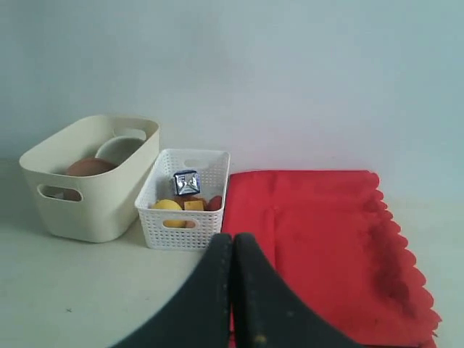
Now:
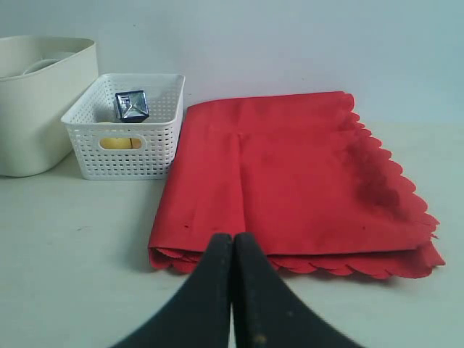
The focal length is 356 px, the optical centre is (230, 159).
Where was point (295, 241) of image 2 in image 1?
hidden
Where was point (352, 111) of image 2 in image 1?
[377, 188]
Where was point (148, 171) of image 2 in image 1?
[198, 245]
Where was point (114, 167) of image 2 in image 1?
[172, 240]
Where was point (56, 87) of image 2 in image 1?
[130, 173]
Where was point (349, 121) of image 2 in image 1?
[373, 200]
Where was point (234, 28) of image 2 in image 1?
[274, 116]
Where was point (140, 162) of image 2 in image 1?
[192, 237]
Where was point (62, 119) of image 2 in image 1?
[135, 204]
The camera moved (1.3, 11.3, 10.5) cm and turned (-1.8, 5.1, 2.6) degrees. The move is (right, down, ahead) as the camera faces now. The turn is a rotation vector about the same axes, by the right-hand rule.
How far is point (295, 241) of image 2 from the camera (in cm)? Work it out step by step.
Same point in image 1: hidden, so can't triangulate
Depth by eye ≈ 37.6 cm
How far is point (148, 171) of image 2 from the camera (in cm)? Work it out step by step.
Same point in image 1: (198, 245)
Lens distortion: small
Without the rotation = (198, 245) rotated by (1.8, -5.1, -2.6) degrees = (170, 236)
Shift in y = 236 - 171 = 65 px
Pixels from centre = 236 - 159 = 77 px
Depth = (focal length * move down - pixels from centre * move ahead) / shift = (356 * 11.3 - 77 * 10.5) / 65 = (4022.8 - 808.5) / 65 = 3214.3 / 65 = 49.5 cm
